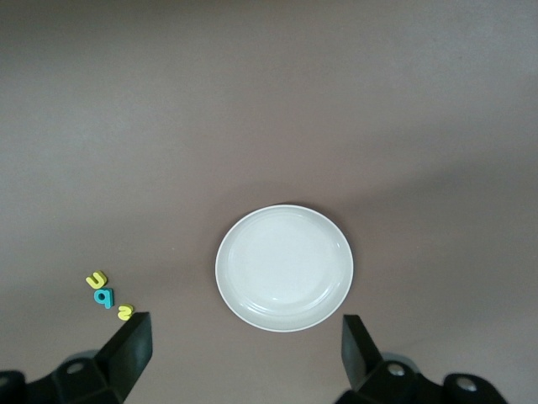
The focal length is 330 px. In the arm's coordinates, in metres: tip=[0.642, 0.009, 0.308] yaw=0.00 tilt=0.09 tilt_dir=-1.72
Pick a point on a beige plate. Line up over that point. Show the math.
Beige plate: at (284, 268)
Going straight down, the gripper lands at: (264, 200)
Gap right in the image: about 0.029 m
Gap up in the image: about -0.103 m
Image right, in the arm's axes = (cos(yaw), sin(yaw)) = (cos(0.00), sin(0.00)) = (1.000, 0.000)
Image up, in the arm's axes = (-sin(yaw), cos(yaw)) = (0.000, 1.000)
Move = gap right * image right + gap up * image up = 0.029 * (1.000, 0.000) + (-0.103) * (0.000, 1.000) = (0.029, -0.103) m
Target = tip + move = (0.642, 0.009) + (0.029, -0.103) = (0.671, -0.094) m
Length of the move = sqrt(0.029^2 + (-0.103)^2) = 0.107 m
Lined up already (within 0.02 m)? 0.107 >= 0.02, so no
